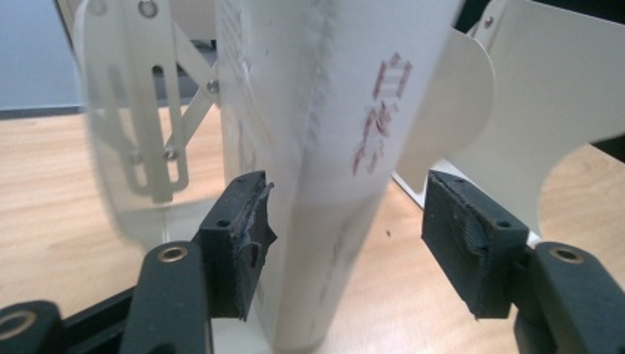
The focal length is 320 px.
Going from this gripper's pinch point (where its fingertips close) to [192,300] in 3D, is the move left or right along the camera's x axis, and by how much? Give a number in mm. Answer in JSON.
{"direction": "left", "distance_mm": 31}

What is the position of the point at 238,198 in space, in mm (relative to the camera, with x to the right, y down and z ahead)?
(-19, 6, 84)

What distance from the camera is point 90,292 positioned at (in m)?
0.198

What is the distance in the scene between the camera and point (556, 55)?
0.821 feet

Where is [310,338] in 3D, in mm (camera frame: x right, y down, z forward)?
(0, 95, 186)

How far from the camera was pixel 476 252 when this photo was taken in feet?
0.238

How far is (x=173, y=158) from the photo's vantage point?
0.236m

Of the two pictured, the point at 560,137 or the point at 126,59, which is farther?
the point at 560,137

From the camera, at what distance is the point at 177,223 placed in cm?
24.6

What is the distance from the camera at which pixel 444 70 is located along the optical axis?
23.5 cm

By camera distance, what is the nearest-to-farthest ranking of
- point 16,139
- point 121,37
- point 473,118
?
point 121,37 → point 473,118 → point 16,139

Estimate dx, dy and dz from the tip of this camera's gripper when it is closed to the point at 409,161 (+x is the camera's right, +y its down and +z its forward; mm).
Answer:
(77, -20, 175)

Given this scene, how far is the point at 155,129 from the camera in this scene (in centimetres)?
21.2

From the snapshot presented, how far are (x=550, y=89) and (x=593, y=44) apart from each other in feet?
0.127

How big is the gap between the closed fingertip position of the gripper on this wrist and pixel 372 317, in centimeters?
13.7

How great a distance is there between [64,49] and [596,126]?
1.556 m

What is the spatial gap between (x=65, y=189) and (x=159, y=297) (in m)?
0.268

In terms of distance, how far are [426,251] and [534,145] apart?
0.447ft

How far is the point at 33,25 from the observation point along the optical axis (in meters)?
1.112

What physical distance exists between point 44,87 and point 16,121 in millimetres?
1235

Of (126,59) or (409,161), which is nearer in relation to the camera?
(126,59)

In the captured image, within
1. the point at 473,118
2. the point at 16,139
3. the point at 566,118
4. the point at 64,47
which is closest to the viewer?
the point at 473,118

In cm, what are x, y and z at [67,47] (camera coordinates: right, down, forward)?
(-92.1, -48.5, 119.3)

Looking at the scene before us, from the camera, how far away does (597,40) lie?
0.741 feet

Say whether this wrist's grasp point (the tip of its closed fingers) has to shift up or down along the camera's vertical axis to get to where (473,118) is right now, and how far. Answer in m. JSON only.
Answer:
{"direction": "up", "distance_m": 0.047}

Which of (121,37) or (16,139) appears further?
(16,139)

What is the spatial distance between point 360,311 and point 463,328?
0.072m
